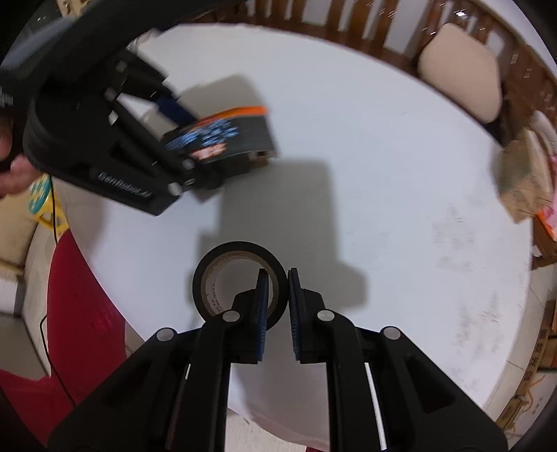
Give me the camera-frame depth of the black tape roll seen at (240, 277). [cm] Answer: 14.8 centimetres
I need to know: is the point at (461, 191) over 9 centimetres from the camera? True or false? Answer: True
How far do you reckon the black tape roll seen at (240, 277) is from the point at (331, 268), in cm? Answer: 6.6 centimetres
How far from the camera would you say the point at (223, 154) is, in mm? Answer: 135 millimetres
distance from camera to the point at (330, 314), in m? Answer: 0.074 metres
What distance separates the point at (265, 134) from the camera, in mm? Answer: 142 millimetres
